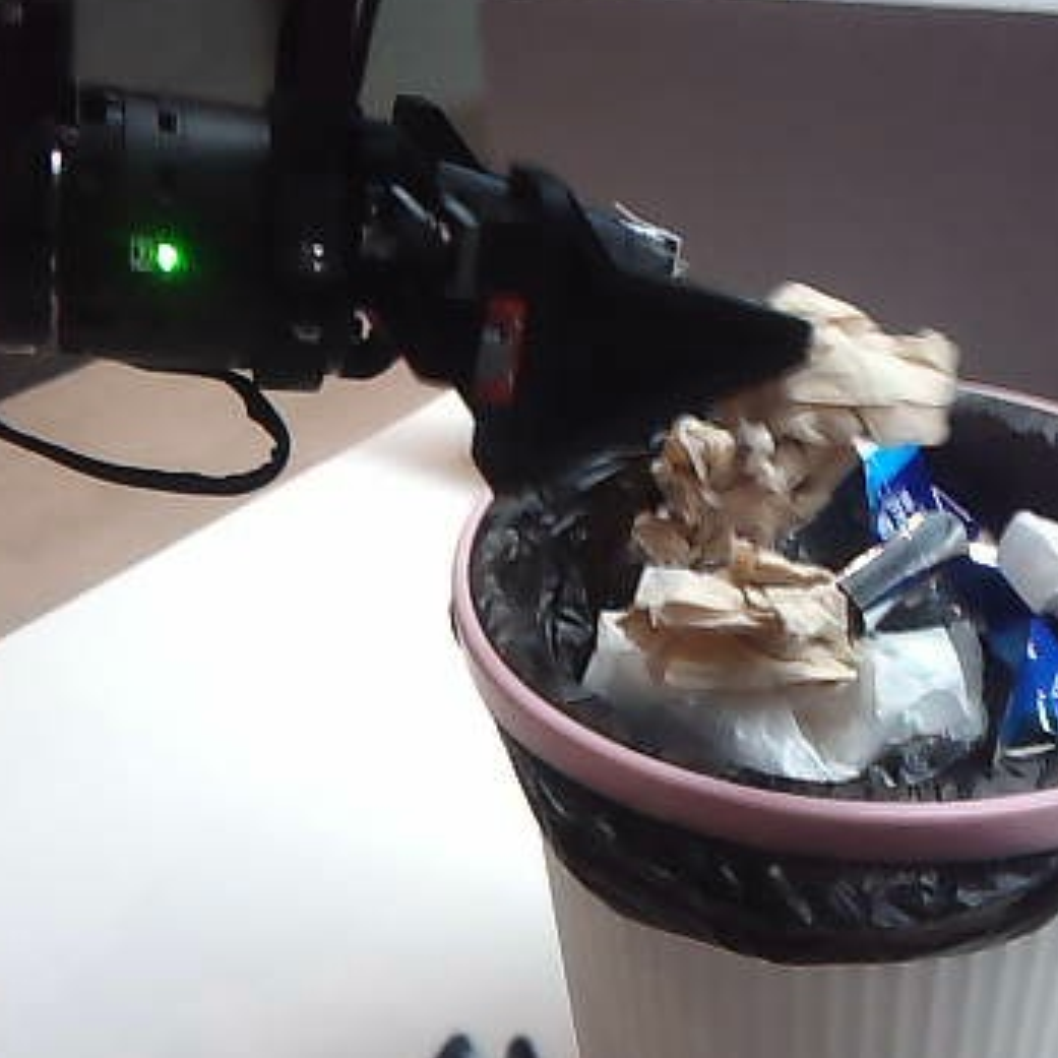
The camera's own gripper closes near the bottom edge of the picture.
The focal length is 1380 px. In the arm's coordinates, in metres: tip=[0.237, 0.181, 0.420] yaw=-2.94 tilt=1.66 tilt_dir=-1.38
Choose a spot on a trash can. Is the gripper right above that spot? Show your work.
Trash can: pixel (852, 1010)
Spot straight below the gripper: below the picture
Error right in the picture ~ 0.052 m
Error up in the picture ~ 0.208 m
Picture right, in the arm's axes = (cos(yaw), sin(yaw)) = (cos(-2.94), sin(-2.94)) = (-0.980, -0.200)
Picture up, in the arm's axes = (-sin(yaw), cos(yaw)) = (0.200, -0.980)
Move = error right * picture right + error up * picture up = 0.052 * (-0.980, -0.200) + 0.208 * (0.200, -0.980) = (-0.009, -0.214) m
Target = tip + move = (0.237, 0.181) + (-0.009, -0.214) = (0.228, -0.033) m
Length of the move = sqrt((-0.009)**2 + (-0.214)**2) = 0.214 m
Lined up (within 0.02 m)? 0.214 >= 0.02, so no
